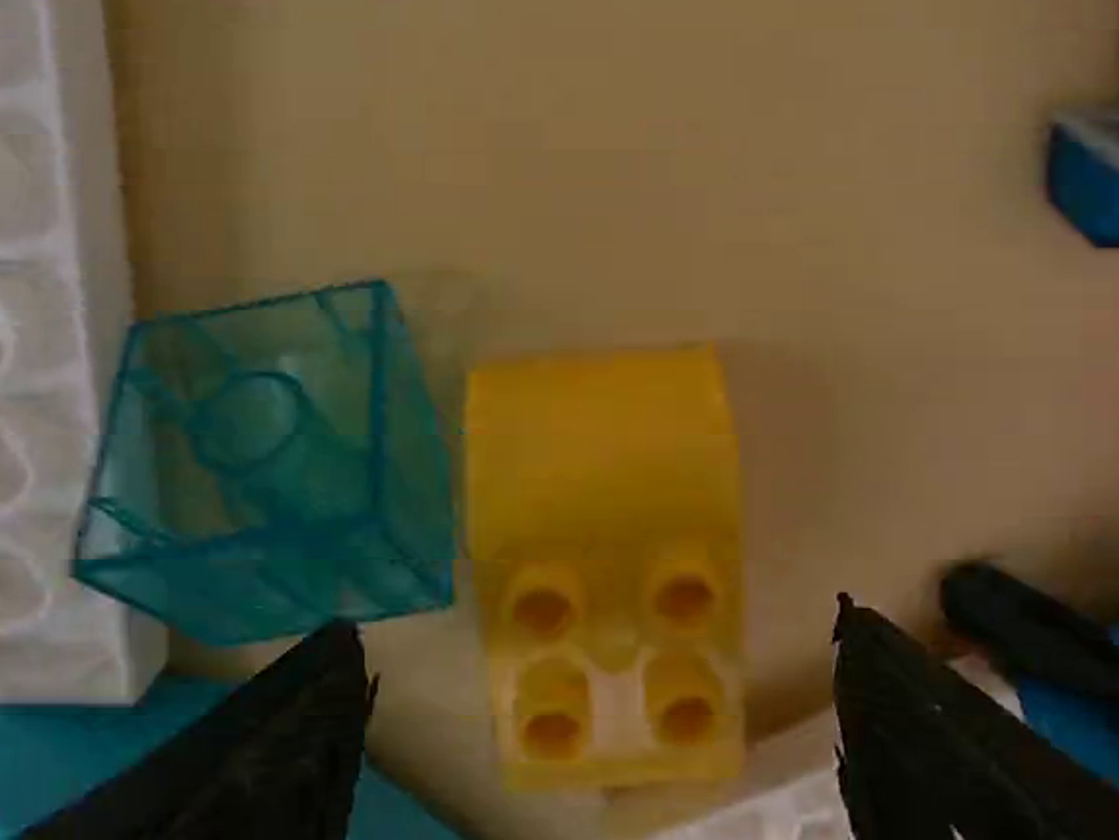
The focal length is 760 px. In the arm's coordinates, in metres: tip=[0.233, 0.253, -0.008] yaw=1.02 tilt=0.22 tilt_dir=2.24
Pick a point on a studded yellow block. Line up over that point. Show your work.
Studded yellow block: pixel (603, 460)
Spot straight below the gripper: (603, 655)
Gap right in the picture: about 0.000 m
Gap up in the picture: about 0.026 m
Picture right, in the arm's axes = (cos(yaw), sin(yaw)) = (cos(1.02), sin(1.02)) = (0.523, 0.852)
Picture up, in the arm's axes = (-sin(yaw), cos(yaw)) = (-0.852, 0.523)
Move = gap right * picture right + gap up * picture up = 0.000 * (0.523, 0.852) + 0.026 * (-0.852, 0.523) = (-0.022, 0.014) m
Goal = tip + move = (0.233, 0.253) + (-0.022, 0.014) = (0.211, 0.267) m
Distance to move = sqrt((-0.022)^2 + 0.014^2) = 0.026 m
Already lined up (within 0.02 m)? 0.026 >= 0.02, so no
